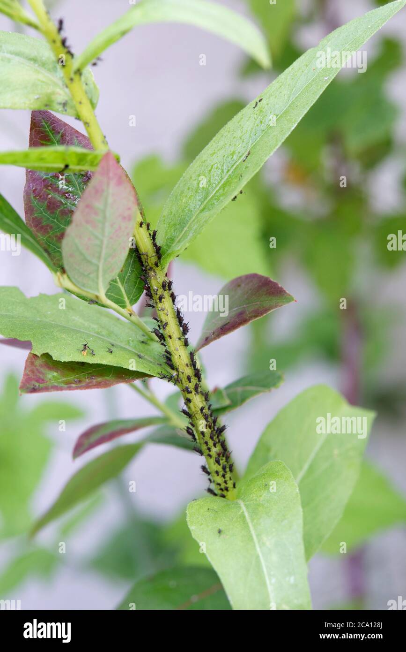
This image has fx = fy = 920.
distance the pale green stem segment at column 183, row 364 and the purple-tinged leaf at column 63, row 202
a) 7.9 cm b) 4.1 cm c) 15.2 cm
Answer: b)
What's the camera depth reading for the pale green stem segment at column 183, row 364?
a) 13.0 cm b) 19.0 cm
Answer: b)
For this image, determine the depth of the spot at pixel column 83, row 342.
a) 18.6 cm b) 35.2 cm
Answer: a)
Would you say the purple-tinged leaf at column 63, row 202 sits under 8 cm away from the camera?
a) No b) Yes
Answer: a)
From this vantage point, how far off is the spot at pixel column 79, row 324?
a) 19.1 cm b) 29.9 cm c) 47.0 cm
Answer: a)
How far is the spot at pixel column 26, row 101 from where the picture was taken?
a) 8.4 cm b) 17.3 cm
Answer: b)
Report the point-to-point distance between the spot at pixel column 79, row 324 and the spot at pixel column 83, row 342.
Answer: 0.6 cm.
